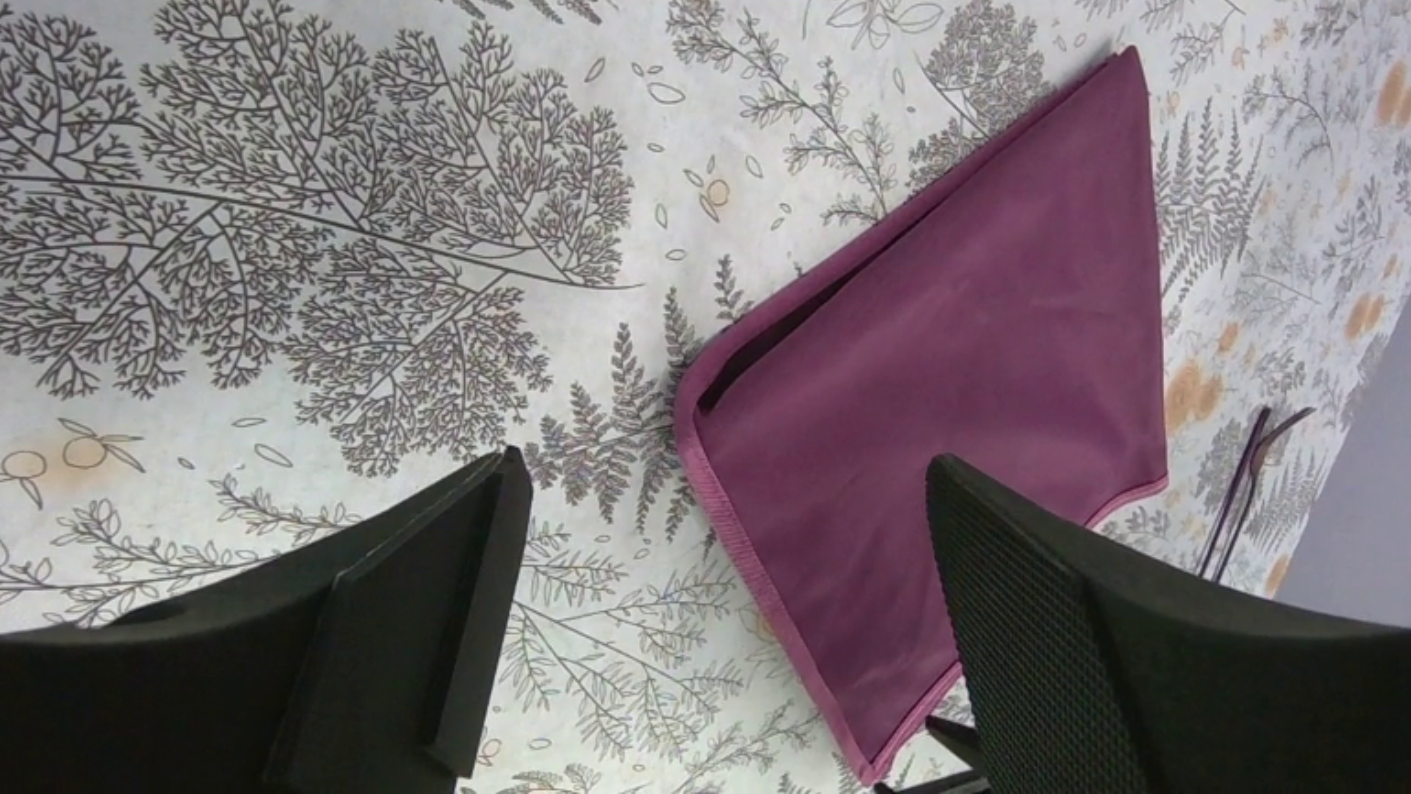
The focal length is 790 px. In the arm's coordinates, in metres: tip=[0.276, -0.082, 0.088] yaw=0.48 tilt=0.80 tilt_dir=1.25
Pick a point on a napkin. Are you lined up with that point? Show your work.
Napkin: pixel (722, 519)
Where the gripper would land if it went straight down: (548, 351)
Error right in the image ≈ 0.048 m
Error up in the image ≈ -0.062 m
Image right, in the arm's axes = (cos(yaw), sin(yaw)) = (cos(0.48), sin(0.48)) = (0.887, 0.462)
Image up, in the arm's axes = (-sin(yaw), cos(yaw)) = (-0.462, 0.887)
Move = error right × image right + error up × image up = 0.048 × (0.887, 0.462) + (-0.062) × (-0.462, 0.887) = (0.071, -0.033) m
New position = tip + move = (0.276, -0.082) + (0.071, -0.033) = (0.347, -0.115) m
Distance to move = √(0.071² + (-0.033)²) = 0.078 m
Lined up (within 0.02 m)? 0.078 ≥ 0.02, so no
